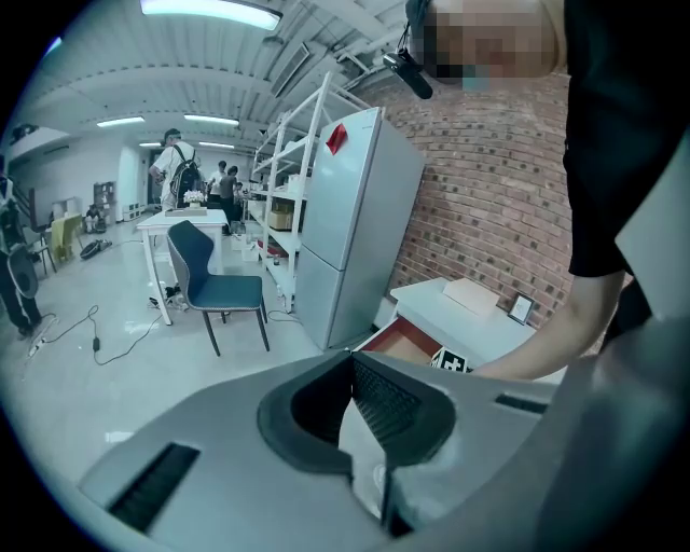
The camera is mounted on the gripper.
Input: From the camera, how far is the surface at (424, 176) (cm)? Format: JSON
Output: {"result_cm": 100.7}
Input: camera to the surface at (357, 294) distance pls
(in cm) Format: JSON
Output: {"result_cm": 107.0}
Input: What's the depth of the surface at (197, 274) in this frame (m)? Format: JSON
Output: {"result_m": 0.716}
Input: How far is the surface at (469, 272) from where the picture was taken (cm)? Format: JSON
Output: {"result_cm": 86.8}
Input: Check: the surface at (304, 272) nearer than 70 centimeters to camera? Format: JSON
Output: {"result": false}
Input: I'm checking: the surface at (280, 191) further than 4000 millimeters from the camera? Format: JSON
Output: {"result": false}
